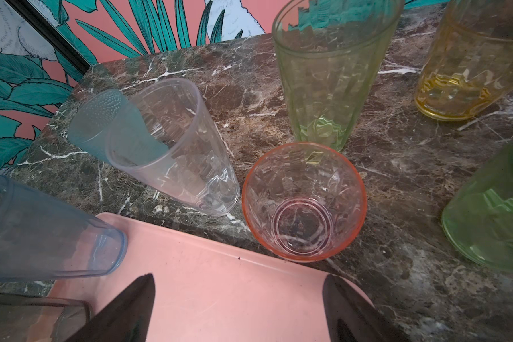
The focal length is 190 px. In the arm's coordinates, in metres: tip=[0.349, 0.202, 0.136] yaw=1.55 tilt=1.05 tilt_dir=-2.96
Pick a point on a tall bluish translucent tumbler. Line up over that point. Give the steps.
Tall bluish translucent tumbler: at (33, 239)
Where the gripper would land: (272, 295)
Gap right in the picture ≈ -0.188 m
Gap up in the picture ≈ 0.039 m
Picture right, in the arm's axes = (cos(yaw), sin(yaw)) = (cos(1.55), sin(1.55)) = (0.021, 1.000)
Picture up, in the arm's axes = (-sin(yaw), cos(yaw)) = (-1.000, 0.021)
Move = gap right × picture right + gap up × picture up = -0.188 × (0.021, 1.000) + 0.039 × (-1.000, 0.021) = (-0.043, -0.187) m
Goal = tip + move = (0.349, 0.202) + (-0.043, -0.187) = (0.306, 0.015) m
Length of the move = √((-0.043)² + (-0.187)²) = 0.192 m
Lined up already (within 0.02 m)? 0.192 ≥ 0.02, so no
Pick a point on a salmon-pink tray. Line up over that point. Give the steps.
Salmon-pink tray: at (230, 293)
Where the gripper would land: (272, 295)
Gap right in the picture ≈ -0.044 m
Gap up in the picture ≈ 0.001 m
Picture right, in the arm's axes = (cos(yaw), sin(yaw)) = (cos(1.55), sin(1.55)) = (0.021, 1.000)
Picture up, in the arm's axes = (-sin(yaw), cos(yaw)) = (-1.000, 0.021)
Move = gap right × picture right + gap up × picture up = -0.044 × (0.021, 1.000) + 0.001 × (-1.000, 0.021) = (-0.002, -0.044) m
Goal = tip + move = (0.349, 0.202) + (-0.002, -0.044) = (0.347, 0.158) m
Length of the move = √((-0.002)² + (-0.044)²) = 0.044 m
Lined up already (within 0.02 m)? 0.044 ≥ 0.02, so no
